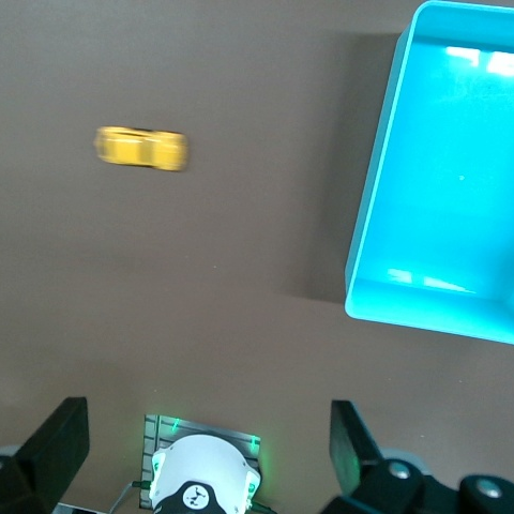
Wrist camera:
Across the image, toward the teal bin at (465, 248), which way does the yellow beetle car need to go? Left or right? Right
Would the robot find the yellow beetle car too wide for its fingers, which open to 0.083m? No
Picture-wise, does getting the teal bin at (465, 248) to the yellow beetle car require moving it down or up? Up
